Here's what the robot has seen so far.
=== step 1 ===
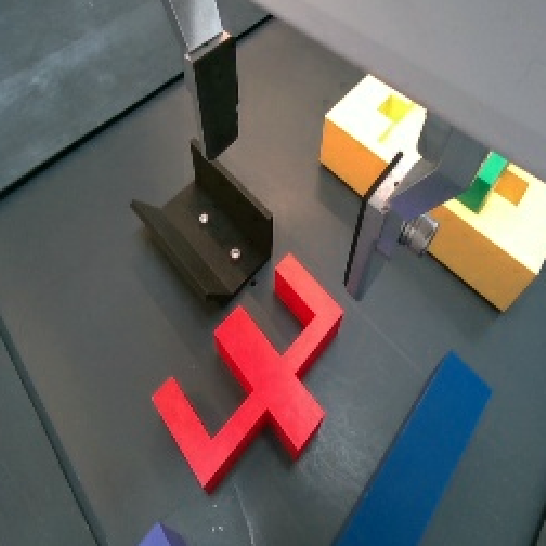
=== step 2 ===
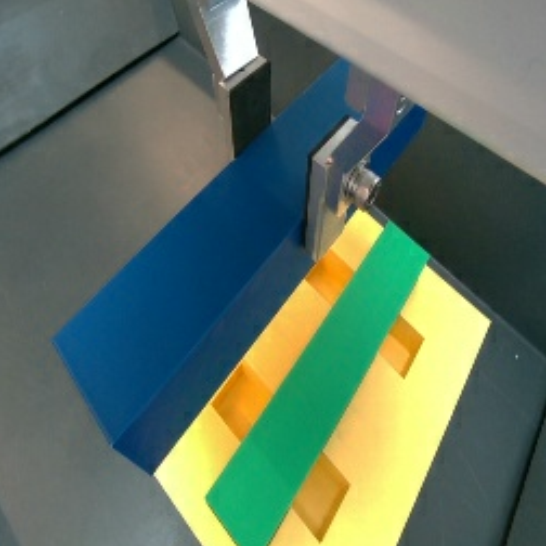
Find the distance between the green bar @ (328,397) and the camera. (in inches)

8.2

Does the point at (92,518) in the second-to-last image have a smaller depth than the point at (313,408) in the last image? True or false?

False

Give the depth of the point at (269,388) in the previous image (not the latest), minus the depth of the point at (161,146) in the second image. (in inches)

-4.7

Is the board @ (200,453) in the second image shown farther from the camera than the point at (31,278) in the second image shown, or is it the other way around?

point at (31,278) in the second image shown

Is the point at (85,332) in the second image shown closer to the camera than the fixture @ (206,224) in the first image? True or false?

True

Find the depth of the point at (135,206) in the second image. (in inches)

13.8

